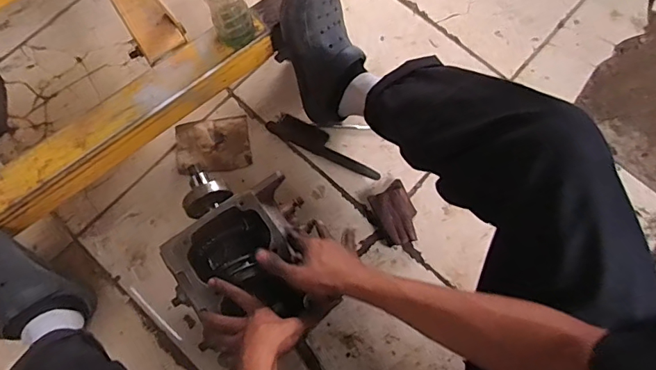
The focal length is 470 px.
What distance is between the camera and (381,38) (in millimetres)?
984

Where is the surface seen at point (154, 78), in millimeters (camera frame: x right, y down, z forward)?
(-283, -174, 767)

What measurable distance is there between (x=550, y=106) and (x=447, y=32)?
0.540m

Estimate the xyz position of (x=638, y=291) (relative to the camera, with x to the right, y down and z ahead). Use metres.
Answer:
(0.307, 0.105, 0.464)

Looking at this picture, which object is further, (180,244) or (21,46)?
(21,46)

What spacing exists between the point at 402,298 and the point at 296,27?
0.481 meters

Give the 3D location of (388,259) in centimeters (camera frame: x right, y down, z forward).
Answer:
(10.9, 13.5, 85.1)

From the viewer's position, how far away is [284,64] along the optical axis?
0.937 metres

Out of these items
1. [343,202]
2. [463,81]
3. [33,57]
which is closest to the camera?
[463,81]

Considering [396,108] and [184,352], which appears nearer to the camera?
[396,108]

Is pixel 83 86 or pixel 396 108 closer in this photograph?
pixel 396 108

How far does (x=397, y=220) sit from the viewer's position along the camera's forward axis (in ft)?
2.803

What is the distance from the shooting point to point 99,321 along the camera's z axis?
82.6 cm

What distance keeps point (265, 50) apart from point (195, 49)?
0.118 meters

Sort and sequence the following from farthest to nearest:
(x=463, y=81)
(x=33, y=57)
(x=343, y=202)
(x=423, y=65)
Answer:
1. (x=33, y=57)
2. (x=343, y=202)
3. (x=423, y=65)
4. (x=463, y=81)

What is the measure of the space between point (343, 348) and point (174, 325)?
0.296 meters

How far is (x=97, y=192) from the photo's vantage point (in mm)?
890

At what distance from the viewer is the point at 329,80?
820 mm

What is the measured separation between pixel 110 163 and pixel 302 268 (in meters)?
0.405

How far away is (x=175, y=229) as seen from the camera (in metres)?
0.876

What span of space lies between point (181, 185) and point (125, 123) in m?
0.173

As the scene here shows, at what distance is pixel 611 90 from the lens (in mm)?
948

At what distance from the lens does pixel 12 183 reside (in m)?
0.720
